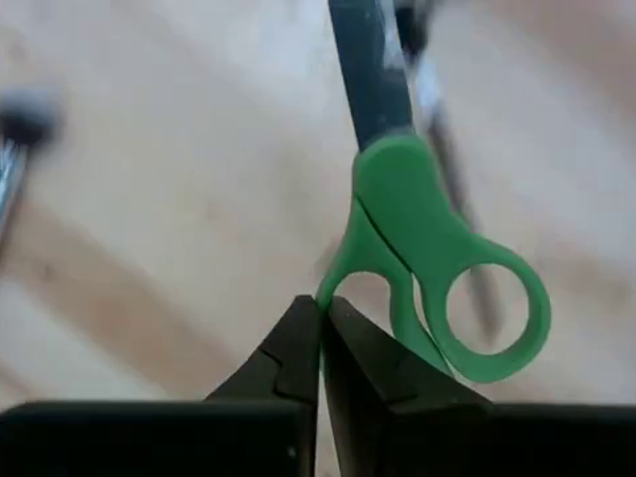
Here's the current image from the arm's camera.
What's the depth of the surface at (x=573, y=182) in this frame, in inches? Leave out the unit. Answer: 8
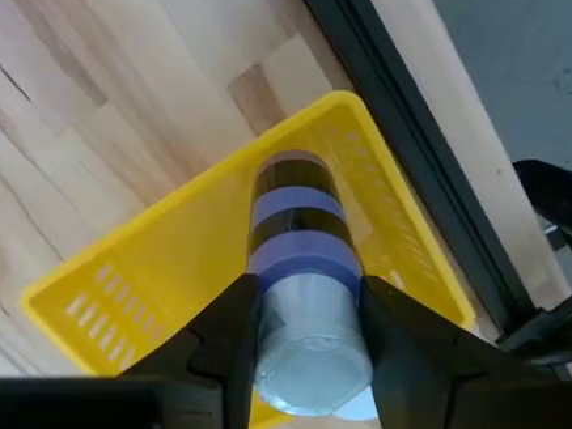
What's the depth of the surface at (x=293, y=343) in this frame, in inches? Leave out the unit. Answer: 3
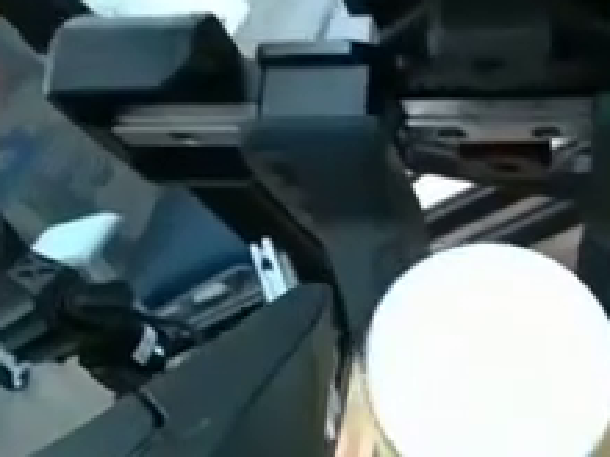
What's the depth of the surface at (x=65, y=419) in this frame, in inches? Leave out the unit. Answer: 126
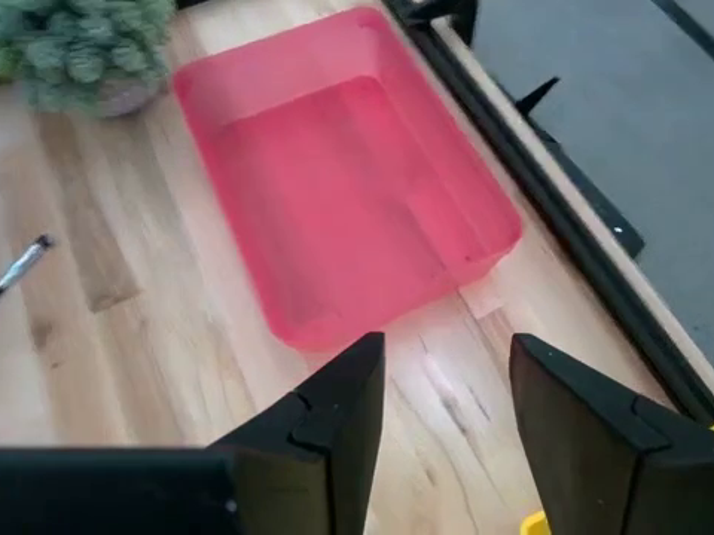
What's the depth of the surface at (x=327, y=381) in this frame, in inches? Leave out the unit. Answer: 3
